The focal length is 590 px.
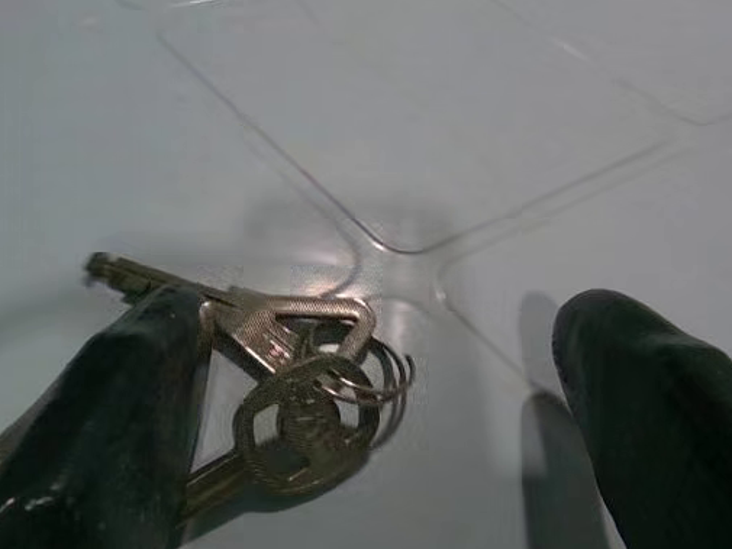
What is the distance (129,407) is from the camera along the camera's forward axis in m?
0.066

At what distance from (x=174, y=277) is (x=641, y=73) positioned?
16.0 centimetres

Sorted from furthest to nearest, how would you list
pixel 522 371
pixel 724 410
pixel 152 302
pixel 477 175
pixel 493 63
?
pixel 493 63 > pixel 477 175 > pixel 522 371 > pixel 152 302 > pixel 724 410

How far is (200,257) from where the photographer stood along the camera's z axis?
0.118m

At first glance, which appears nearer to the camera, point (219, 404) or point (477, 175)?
point (219, 404)

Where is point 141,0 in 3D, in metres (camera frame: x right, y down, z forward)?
(-0.067, -0.081, 0.173)

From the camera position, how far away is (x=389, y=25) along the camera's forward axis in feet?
0.609

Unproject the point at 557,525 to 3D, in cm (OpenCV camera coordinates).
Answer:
(3.1, 4.0, 9.6)

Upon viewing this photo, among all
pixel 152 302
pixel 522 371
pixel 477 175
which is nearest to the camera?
pixel 152 302

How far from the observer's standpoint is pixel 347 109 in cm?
15.6

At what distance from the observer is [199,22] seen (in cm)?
17.1

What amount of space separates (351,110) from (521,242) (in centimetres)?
5.7

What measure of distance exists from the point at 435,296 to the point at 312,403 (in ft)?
0.127

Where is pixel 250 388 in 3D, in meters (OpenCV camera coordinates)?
(-0.020, 0.020, 0.103)

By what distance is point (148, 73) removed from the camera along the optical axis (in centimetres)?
15.3

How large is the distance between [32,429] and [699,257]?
14.1 centimetres

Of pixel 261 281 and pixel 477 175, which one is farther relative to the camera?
pixel 477 175

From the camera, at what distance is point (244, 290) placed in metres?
0.115

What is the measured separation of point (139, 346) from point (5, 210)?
65 mm

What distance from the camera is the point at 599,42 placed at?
0.200 m

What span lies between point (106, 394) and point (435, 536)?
0.182ft

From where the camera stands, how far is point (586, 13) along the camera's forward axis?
0.691 ft

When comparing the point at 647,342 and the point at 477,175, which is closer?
the point at 647,342
